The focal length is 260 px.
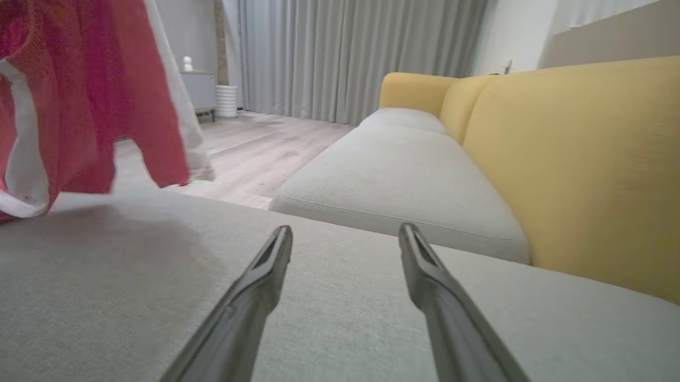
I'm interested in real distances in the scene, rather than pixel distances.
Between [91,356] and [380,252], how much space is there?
0.280 m

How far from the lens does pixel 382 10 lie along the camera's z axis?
3.224m

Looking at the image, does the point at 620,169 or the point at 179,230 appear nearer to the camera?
the point at 179,230

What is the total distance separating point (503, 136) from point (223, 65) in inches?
128.26

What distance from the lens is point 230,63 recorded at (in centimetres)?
356.3

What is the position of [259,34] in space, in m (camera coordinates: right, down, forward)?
(-1.063, -2.078, 3.641)

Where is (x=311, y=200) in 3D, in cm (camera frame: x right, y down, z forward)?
(-5.9, 2.0, 55.7)

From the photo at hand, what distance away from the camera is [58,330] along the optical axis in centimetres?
18.5

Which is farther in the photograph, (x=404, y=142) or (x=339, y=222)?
(x=404, y=142)

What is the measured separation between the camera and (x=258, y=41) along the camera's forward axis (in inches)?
144.54

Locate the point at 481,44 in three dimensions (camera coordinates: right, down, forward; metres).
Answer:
(1.518, -1.574, 2.894)

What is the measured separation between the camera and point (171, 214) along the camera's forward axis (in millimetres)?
369

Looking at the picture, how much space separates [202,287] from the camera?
23.9 centimetres

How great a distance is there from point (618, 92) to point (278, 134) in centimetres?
259.8

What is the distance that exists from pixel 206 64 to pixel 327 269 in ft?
11.885

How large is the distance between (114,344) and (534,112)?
0.897 metres

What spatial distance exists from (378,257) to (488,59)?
2902mm

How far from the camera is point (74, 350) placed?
0.173 meters

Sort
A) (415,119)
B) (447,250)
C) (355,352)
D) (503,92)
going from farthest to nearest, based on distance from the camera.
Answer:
(415,119), (503,92), (447,250), (355,352)

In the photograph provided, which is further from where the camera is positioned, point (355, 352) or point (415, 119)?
point (415, 119)

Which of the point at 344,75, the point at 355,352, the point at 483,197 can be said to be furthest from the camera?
the point at 344,75

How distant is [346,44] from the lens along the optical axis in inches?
135.39

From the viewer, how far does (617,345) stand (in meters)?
0.221
